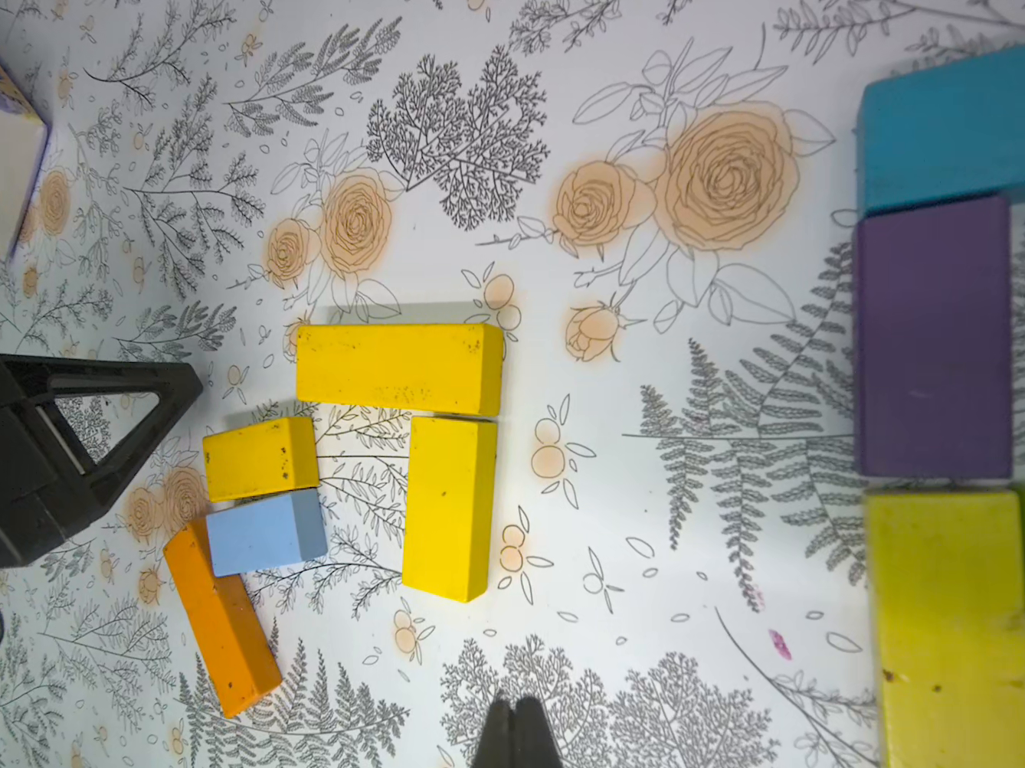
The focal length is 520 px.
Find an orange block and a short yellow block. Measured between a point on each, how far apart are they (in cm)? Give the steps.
Orange block: pixel (220, 618), depth ≈ 24.4 cm
Short yellow block: pixel (260, 458), depth ≈ 22.9 cm
Gap across the image ≈ 7.6 cm
Depth gap = 24.4 − 22.9 = 1.5 cm
Total distance = √(gap across the image² + depth gap²) = √(7.6² + 1.5²) = 7.7 cm
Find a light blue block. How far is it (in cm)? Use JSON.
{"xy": [266, 531], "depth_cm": 22.9}
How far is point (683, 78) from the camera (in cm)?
16.1
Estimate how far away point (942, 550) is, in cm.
12.3
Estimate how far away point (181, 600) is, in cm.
28.2
